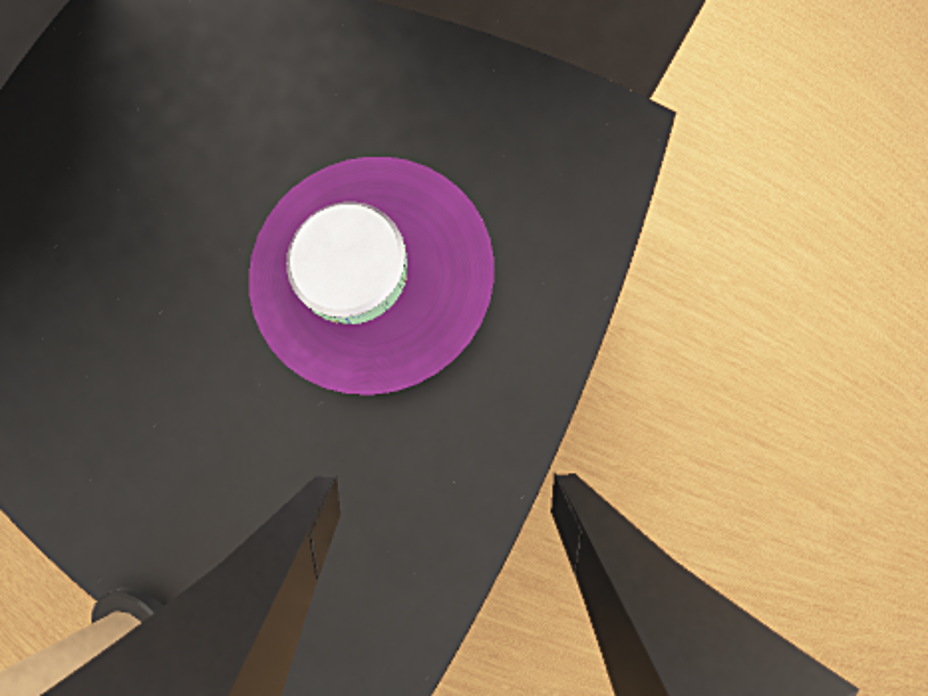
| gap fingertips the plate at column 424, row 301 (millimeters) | 237 |
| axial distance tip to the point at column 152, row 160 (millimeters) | 294 |
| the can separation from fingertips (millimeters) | 225 |
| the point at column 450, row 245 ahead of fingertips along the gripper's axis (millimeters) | 245 |
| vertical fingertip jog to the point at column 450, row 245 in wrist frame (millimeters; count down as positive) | -68 |
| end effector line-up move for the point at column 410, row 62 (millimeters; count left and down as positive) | 31, -240 |
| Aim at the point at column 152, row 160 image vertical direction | up |
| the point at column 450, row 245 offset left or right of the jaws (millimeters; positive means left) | -5 |
